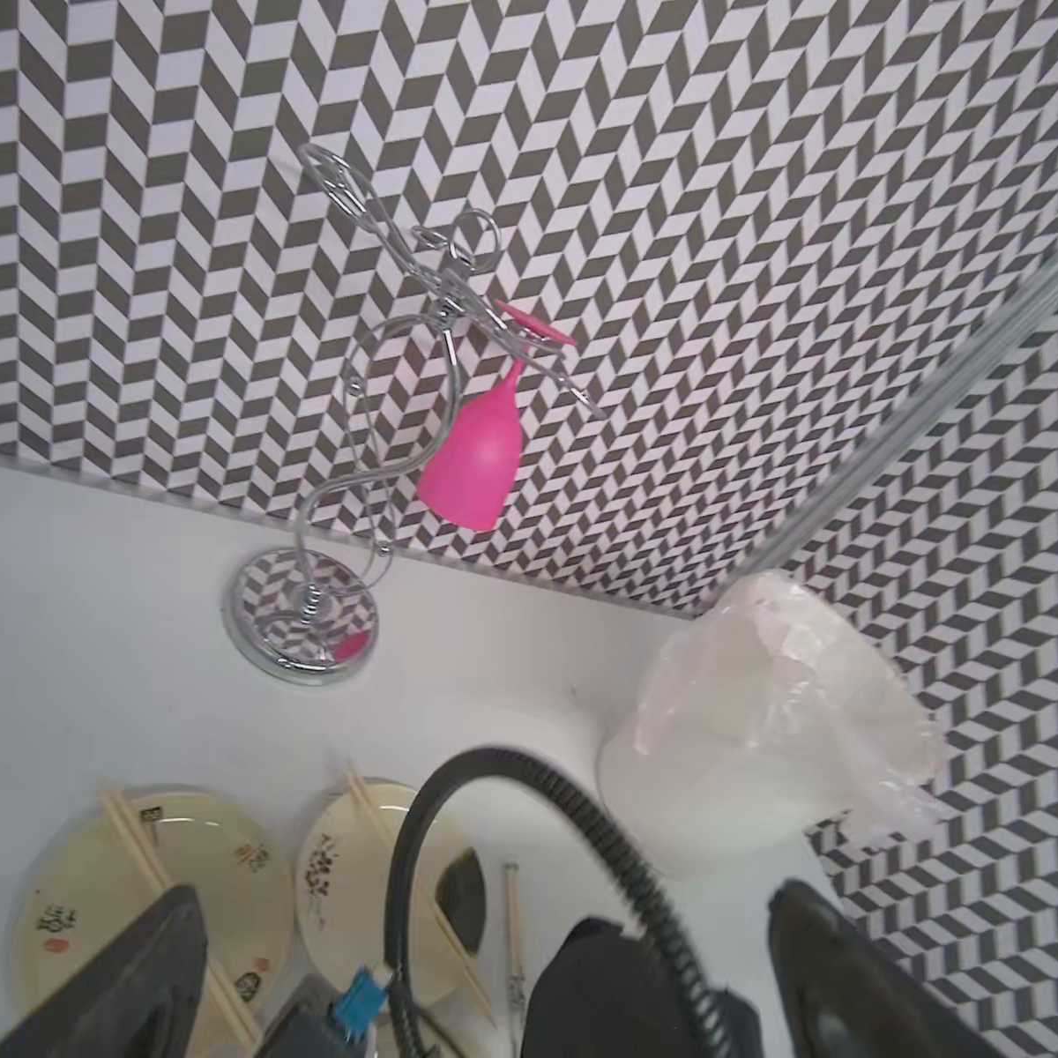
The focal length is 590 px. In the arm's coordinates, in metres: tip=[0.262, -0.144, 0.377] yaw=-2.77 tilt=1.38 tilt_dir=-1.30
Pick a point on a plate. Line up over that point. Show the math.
Plate: at (85, 897)
Where the gripper would land: below the image
Gap right in the image: about -0.076 m
Gap up in the image: about 0.121 m
Image right, in the arm's axes = (cos(yaw), sin(yaw)) = (cos(-2.77), sin(-2.77)) = (-0.932, -0.363)
Image up, in the arm's axes = (-sin(yaw), cos(yaw)) = (0.363, -0.932)
Move = gap right * image right + gap up * image up = -0.076 * (-0.932, -0.363) + 0.121 * (0.363, -0.932) = (0.115, -0.085) m
Target = tip + move = (0.262, -0.144) + (0.115, -0.085) = (0.377, -0.229) m
Distance to move = sqrt(0.115^2 + (-0.085)^2) = 0.143 m
Lined up already (within 0.02 m)? 0.143 >= 0.02, so no
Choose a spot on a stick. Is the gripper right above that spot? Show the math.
Stick: at (356, 784)
Where the gripper would land: below the image
Gap right in the image: about 0.084 m
Gap up in the image: about 0.234 m
Image right, in the arm's axes = (cos(yaw), sin(yaw)) = (cos(-2.77), sin(-2.77)) = (-0.932, -0.363)
Image up, in the arm's axes = (-sin(yaw), cos(yaw)) = (0.363, -0.932)
Move = gap right * image right + gap up * image up = 0.084 * (-0.932, -0.363) + 0.234 * (0.363, -0.932) = (0.007, -0.249) m
Target = tip + move = (0.262, -0.144) + (0.007, -0.249) = (0.269, -0.393) m
Distance to move = sqrt(0.007^2 + (-0.249)^2) = 0.249 m
Lined up (within 0.02 m)? 0.249 >= 0.02, so no
